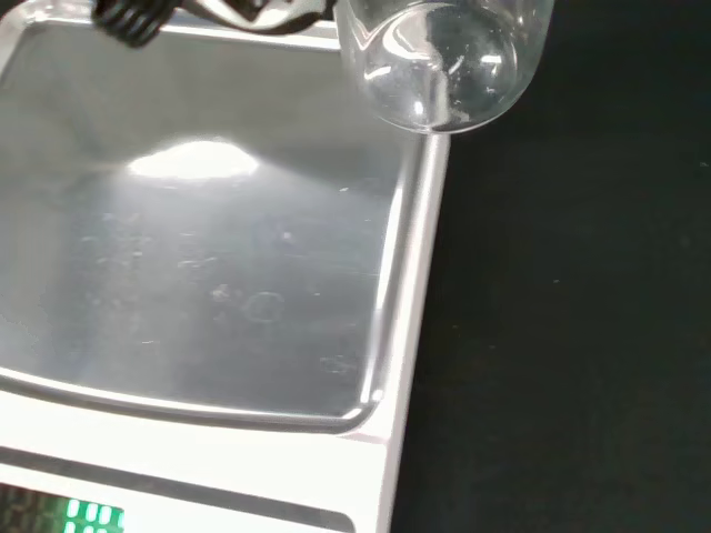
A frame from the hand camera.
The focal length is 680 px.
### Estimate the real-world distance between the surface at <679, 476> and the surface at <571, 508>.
About 0.043 m, straight-line.

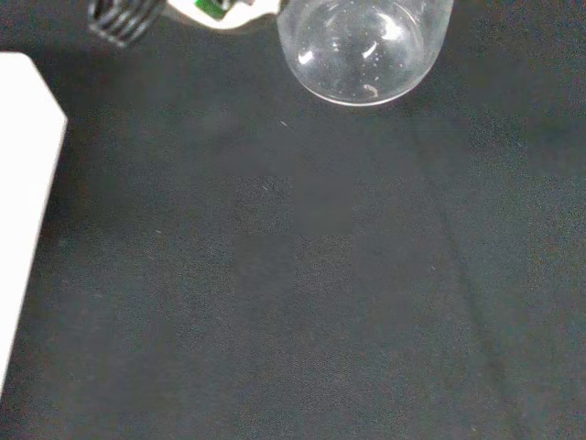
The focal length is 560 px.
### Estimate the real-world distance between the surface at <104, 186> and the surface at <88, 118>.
About 0.046 m, straight-line.

